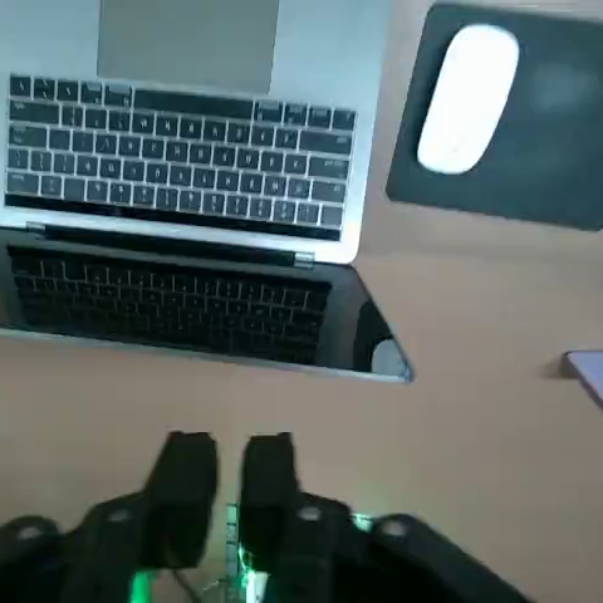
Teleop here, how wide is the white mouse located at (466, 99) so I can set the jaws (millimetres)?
Around 60 millimetres
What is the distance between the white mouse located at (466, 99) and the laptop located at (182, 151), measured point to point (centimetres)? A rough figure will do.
Around 24 centimetres
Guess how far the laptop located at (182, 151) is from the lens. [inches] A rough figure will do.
Around 15 inches
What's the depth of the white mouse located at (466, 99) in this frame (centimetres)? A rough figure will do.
Around 40 centimetres
